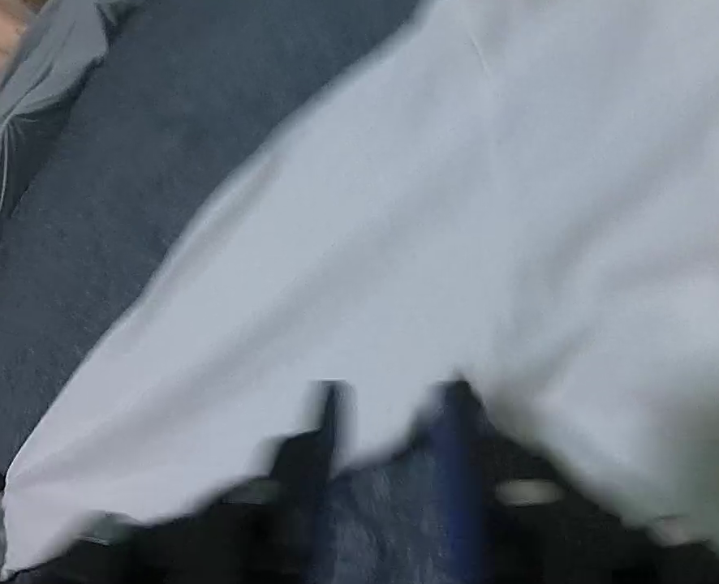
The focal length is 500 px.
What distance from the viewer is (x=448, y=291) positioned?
0.18 metres

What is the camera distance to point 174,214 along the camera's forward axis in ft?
1.09

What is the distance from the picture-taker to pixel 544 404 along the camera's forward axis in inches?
5.56

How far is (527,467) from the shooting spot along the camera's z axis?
86 mm

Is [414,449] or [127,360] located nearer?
[414,449]

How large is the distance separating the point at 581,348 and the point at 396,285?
7.6 centimetres

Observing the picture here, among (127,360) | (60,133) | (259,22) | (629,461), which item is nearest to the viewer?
(629,461)

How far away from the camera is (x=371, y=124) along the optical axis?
0.766 feet

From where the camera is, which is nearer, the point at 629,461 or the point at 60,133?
the point at 629,461

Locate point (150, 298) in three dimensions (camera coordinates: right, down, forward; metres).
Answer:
(-0.135, 0.005, 0.302)

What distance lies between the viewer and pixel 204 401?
9.52 inches

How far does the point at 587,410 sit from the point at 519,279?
0.164 feet

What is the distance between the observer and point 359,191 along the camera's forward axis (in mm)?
223

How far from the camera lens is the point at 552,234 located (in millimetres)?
157

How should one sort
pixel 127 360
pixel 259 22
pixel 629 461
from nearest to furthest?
1. pixel 629 461
2. pixel 127 360
3. pixel 259 22

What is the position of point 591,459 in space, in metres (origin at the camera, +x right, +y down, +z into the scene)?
(0.066, 0.049, 0.126)

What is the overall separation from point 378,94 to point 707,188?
166 mm

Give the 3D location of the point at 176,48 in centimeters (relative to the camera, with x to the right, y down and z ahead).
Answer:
(-22.0, -28.4, 51.0)

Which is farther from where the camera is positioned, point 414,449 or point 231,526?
point 414,449

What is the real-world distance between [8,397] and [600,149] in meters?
0.56

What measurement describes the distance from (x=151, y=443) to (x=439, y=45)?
26.5cm

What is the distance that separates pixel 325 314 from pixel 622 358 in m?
0.12

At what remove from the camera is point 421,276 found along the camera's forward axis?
18.4cm
